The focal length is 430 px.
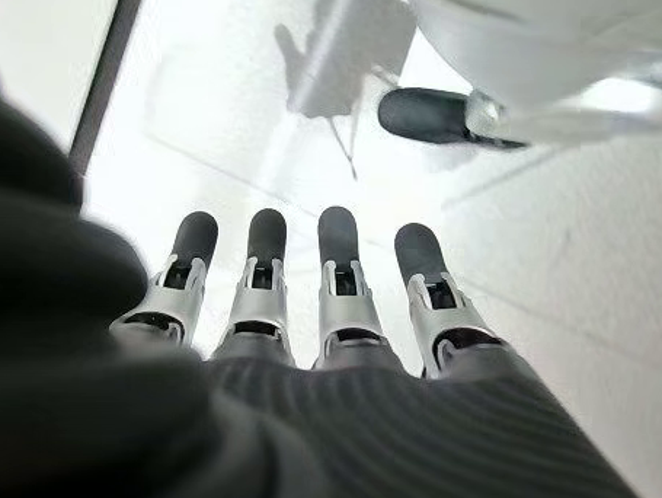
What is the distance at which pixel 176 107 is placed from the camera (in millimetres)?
522

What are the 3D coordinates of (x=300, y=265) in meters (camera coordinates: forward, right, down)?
(0.567, -0.041, 0.022)

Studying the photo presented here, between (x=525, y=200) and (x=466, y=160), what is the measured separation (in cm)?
7.9

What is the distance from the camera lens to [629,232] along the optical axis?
52.0 cm

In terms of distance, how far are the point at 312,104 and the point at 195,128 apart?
0.152 m

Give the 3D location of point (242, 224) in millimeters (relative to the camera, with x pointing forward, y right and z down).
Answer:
(556, -117, -32)

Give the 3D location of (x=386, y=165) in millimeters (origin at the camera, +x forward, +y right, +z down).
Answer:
(527, 64, -100)

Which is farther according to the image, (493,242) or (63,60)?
(493,242)

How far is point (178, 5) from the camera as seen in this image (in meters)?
0.495

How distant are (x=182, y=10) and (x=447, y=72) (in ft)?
1.058

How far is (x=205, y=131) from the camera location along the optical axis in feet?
1.737

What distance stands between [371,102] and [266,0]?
0.172 m

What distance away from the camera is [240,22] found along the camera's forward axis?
0.497m

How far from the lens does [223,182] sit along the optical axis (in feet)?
1.784

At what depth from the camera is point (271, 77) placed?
1.677ft

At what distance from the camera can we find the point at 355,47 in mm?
497

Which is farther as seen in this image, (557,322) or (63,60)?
(557,322)

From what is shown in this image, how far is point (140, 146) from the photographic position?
1.739 ft

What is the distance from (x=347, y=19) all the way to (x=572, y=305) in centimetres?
41.6

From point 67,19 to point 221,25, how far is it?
7.02 inches
